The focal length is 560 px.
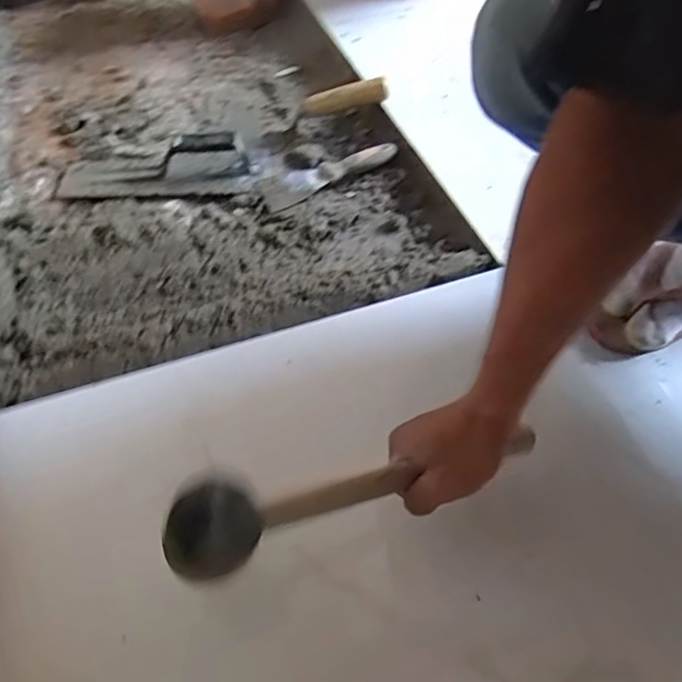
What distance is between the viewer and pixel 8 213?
775 millimetres

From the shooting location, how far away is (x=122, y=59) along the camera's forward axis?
104.6cm

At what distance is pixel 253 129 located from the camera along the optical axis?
2.958 ft

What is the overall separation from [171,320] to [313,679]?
0.366 meters

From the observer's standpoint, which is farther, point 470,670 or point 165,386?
point 165,386

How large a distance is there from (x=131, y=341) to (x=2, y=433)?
15.1cm

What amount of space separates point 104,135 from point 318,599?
79.1cm

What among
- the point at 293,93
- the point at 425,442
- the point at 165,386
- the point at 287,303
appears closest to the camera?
the point at 425,442

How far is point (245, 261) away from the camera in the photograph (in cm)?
68.7

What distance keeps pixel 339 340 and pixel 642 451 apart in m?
0.298

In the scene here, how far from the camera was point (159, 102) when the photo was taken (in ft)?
3.147

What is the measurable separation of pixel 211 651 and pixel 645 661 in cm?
32.8

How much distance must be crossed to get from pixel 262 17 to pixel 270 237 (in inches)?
24.81

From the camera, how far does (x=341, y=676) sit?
425 millimetres

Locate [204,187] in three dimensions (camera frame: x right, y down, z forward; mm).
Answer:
(-198, -221, 792)

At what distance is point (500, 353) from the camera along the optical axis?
0.390m

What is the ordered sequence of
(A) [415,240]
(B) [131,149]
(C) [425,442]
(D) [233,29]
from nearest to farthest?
(C) [425,442] → (A) [415,240] → (B) [131,149] → (D) [233,29]

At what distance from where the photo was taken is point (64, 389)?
553 mm

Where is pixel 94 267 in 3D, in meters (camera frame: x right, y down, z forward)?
(-0.300, -0.090, 0.658)

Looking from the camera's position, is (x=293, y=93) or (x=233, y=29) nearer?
(x=293, y=93)

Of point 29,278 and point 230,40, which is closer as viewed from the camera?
point 29,278

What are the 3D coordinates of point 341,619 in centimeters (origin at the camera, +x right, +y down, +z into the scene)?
(-0.1, 21.7, 44.6)

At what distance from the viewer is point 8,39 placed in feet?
3.575
